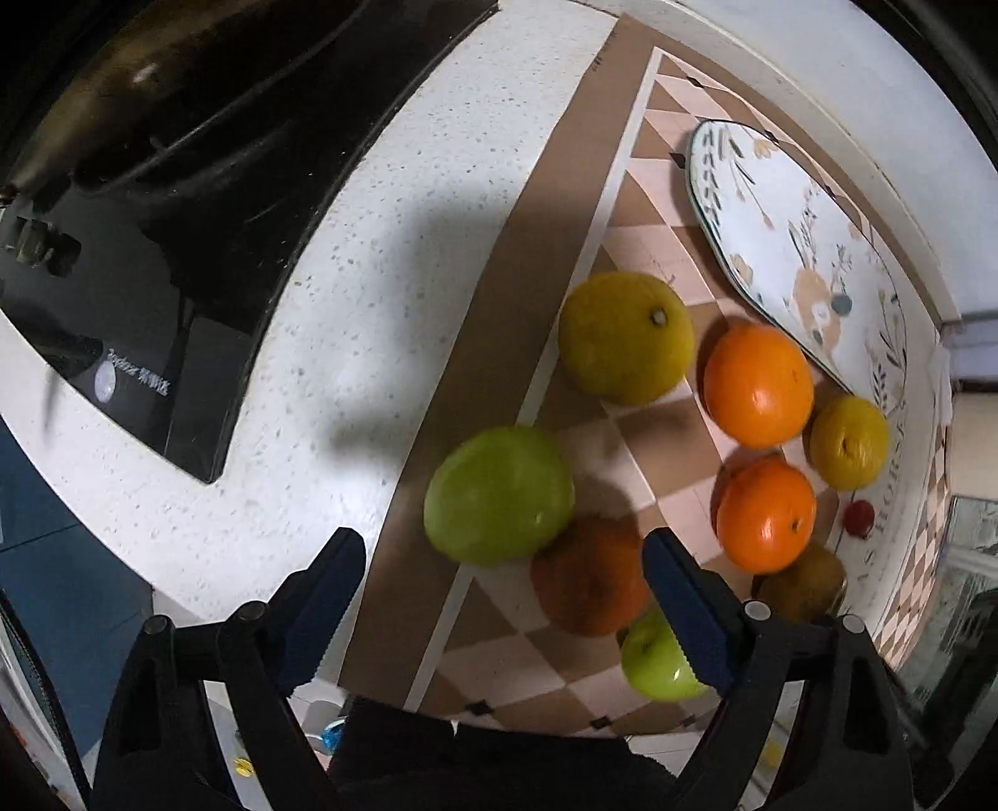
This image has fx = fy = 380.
Jaw opening for the green apple at (500, 496) (cm)?
Answer: In reality, the green apple at (500, 496) is 5.6 centimetres wide.
If I'm looking through this camera, how far away is the oval patterned plate at (784, 243) (cm)?
Answer: The distance between the lens and the oval patterned plate at (784, 243) is 18.6 centimetres.
What distance separates the green apple at (500, 496) from the camera (cm)?
Answer: Relative to the camera, the green apple at (500, 496) sits at a depth of 12.9 centimetres.
